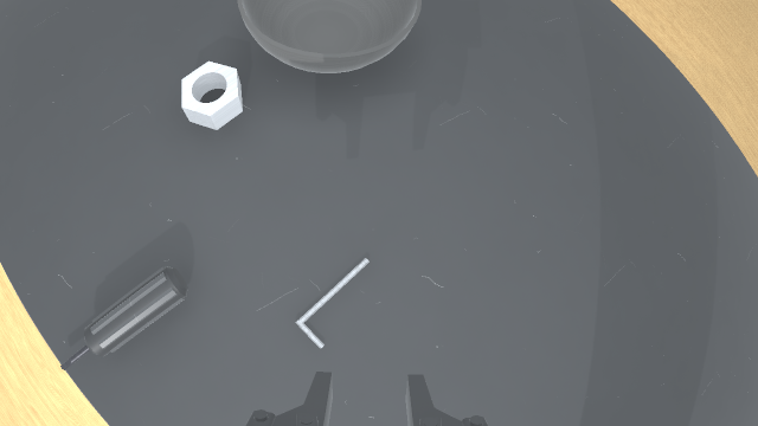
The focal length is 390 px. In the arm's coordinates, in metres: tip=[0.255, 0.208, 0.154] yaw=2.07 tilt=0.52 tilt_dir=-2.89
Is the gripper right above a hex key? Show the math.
Hex key: at (325, 299)
Where the gripper would land: (350, 362)
Gap right in the image ≈ -0.016 m
Gap up in the image ≈ 0.037 m
Image right, in the arm's axes = (cos(yaw), sin(yaw)) = (cos(2.07), sin(2.07)) = (-0.479, 0.878)
Image up, in the arm's axes = (-sin(yaw), cos(yaw)) = (-0.878, -0.479)
Move = gap right · image right + gap up · image up = -0.016 · (-0.479, 0.878) + 0.037 · (-0.878, -0.479) = (-0.025, -0.032) m
New position = tip + move = (0.255, 0.208) + (-0.025, -0.032) = (0.230, 0.176) m
Distance to move = √((-0.025)² + (-0.032)²) = 0.041 m
Lined up (within 0.02 m)? 0.041 ≥ 0.02, so no
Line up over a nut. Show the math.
Nut: at (205, 84)
Where the gripper would land: (350, 362)
Gap right in the image ≈ -0.110 m
Gap up in the image ≈ 0.174 m
Image right, in the arm's axes = (cos(yaw), sin(yaw)) = (cos(2.07), sin(2.07)) = (-0.479, 0.878)
Image up, in the arm's axes = (-sin(yaw), cos(yaw)) = (-0.878, -0.479)
Move = gap right · image right + gap up · image up = -0.110 · (-0.479, 0.878) + 0.174 · (-0.878, -0.479) = (-0.100, -0.180) m
New position = tip + move = (0.255, 0.208) + (-0.100, -0.180) = (0.155, 0.028) m
Distance to move = √((-0.100)² + (-0.180)²) = 0.206 m
Lined up before the move (within 0.02 m)? 0.206 ≥ 0.02, so no
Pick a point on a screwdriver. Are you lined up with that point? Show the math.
Screwdriver: at (133, 314)
Where the gripper would land: (350, 362)
Gap right in the image ≈ -0.128 m
Gap up in the image ≈ 0.018 m
Image right, in the arm's axes = (cos(yaw), sin(yaw)) = (cos(2.07), sin(2.07)) = (-0.479, 0.878)
Image up, in the arm's axes = (-sin(yaw), cos(yaw)) = (-0.878, -0.479)
Move = gap right · image right + gap up · image up = -0.128 · (-0.479, 0.878) + 0.018 · (-0.878, -0.479) = (0.046, -0.121) m
New position = tip + move = (0.255, 0.208) + (0.046, -0.121) = (0.301, 0.087) m
Distance to move = √(0.046² + (-0.121)²) = 0.129 m
Lined up (within 0.02 m)? 0.129 ≥ 0.02, so no
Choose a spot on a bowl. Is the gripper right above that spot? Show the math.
Bowl: at (329, 30)
Where the gripper would land: (350, 362)
Gap right in the image ≈ -0.027 m
Gap up in the image ≈ 0.234 m
Image right, in the arm's axes = (cos(yaw), sin(yaw)) = (cos(2.07), sin(2.07)) = (-0.479, 0.878)
Image up, in the arm's axes = (-sin(yaw), cos(yaw)) = (-0.878, -0.479)
Move = gap right · image right + gap up · image up = -0.027 · (-0.479, 0.878) + 0.234 · (-0.878, -0.479) = (-0.193, -0.136) m
New position = tip + move = (0.255, 0.208) + (-0.193, -0.136) = (0.062, 0.072) m
Distance to move = √((-0.193)² + (-0.136)²) = 0.236 m
Lined up (within 0.02 m)? 0.236 ≥ 0.02, so no
